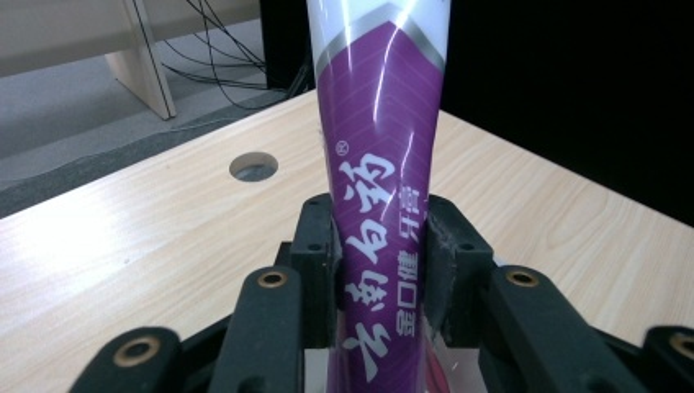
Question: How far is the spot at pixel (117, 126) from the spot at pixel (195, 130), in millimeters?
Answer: 333 millimeters

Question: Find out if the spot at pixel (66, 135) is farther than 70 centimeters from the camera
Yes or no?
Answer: Yes

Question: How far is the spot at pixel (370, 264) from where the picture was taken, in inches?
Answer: 3.0 inches

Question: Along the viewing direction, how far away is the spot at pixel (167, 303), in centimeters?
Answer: 25.1 centimeters

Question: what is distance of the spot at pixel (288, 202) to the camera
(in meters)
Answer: 0.332 meters

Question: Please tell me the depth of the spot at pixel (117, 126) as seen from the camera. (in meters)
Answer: 1.482 meters

